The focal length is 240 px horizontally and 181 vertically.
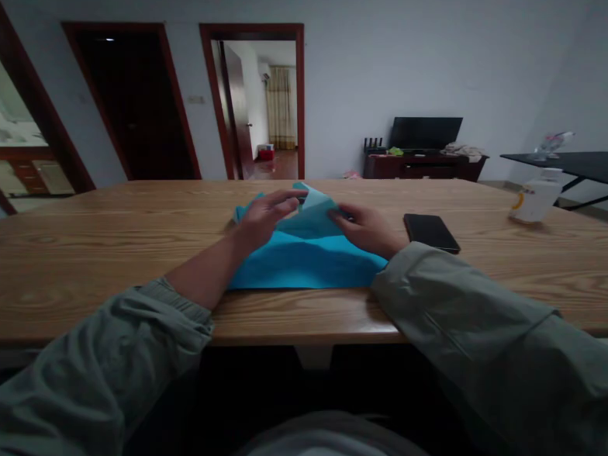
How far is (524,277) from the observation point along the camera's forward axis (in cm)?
36.4

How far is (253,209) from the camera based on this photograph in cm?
31.3

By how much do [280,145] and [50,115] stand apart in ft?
13.95

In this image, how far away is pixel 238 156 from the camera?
2.63 meters

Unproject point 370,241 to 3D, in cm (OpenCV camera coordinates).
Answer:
(9.0, 2.3, 33.4)

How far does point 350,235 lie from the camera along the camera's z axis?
34.2 cm

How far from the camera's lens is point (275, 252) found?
422 millimetres

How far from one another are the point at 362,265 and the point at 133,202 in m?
0.64

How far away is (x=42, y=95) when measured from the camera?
5.235 ft

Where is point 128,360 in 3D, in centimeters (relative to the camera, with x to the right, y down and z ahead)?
(-14.4, 14.4, 21.7)

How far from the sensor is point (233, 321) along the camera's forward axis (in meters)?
0.31

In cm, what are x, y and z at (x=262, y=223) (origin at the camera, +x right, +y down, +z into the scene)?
(-5.0, -0.8, 29.2)

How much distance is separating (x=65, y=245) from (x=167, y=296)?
0.37 meters

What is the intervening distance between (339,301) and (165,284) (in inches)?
8.06

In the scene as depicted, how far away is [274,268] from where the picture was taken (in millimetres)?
384

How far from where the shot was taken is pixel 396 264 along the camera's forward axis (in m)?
0.29
